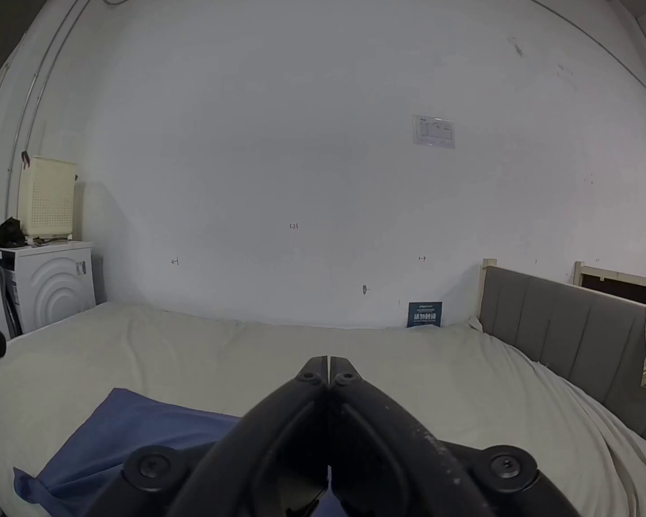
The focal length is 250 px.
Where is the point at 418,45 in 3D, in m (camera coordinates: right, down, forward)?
(0.523, -1.188, 1.018)

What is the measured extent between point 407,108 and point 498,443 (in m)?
1.35

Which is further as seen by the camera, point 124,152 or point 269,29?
point 124,152

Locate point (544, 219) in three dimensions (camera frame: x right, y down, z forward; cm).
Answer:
(127.9, -21.2, 108.4)

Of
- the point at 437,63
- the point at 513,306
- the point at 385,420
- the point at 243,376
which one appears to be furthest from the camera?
the point at 437,63

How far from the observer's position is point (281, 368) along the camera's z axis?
746 mm

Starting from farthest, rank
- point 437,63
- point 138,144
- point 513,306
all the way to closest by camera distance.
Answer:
point 138,144 > point 437,63 > point 513,306

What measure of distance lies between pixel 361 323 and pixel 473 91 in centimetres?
139.5

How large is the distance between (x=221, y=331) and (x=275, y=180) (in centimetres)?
71.4

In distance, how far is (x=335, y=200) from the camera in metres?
1.14

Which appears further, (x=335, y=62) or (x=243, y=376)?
(x=335, y=62)

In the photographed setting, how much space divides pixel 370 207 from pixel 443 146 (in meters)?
0.49

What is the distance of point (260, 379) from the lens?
26.47 inches

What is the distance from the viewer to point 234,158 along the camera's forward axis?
44.74 inches

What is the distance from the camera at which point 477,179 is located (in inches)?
42.97

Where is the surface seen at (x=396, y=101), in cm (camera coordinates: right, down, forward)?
(35.9, -77.7, 107.1)

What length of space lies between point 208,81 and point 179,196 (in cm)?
66.9

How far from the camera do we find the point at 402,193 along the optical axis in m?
1.12

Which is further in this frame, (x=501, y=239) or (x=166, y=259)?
(x=166, y=259)

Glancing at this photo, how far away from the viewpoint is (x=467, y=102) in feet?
3.44

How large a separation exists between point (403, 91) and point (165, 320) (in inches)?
63.21

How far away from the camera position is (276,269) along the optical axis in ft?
3.86

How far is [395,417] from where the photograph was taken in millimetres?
64
